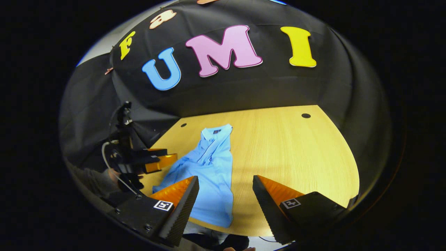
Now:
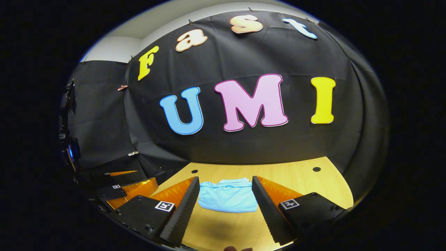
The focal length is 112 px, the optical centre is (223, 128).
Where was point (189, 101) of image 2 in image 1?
[166, 60]
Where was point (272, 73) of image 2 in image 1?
[238, 24]
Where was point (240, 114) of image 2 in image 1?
[212, 60]
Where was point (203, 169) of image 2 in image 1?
[192, 122]
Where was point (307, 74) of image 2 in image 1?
[276, 24]
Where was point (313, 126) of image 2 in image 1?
[293, 68]
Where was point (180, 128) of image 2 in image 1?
[163, 84]
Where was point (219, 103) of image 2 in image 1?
[192, 55]
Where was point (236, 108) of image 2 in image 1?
[207, 55]
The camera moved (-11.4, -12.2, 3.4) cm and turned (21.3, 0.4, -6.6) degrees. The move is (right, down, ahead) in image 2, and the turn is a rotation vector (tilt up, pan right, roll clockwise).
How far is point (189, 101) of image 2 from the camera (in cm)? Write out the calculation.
In image 1: (166, 60)
Lens distortion: too large to triangulate
Depth: about 62.2 cm
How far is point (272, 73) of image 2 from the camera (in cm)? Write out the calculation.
In image 1: (238, 24)
Lens distortion: too large to triangulate
Depth: about 46.0 cm
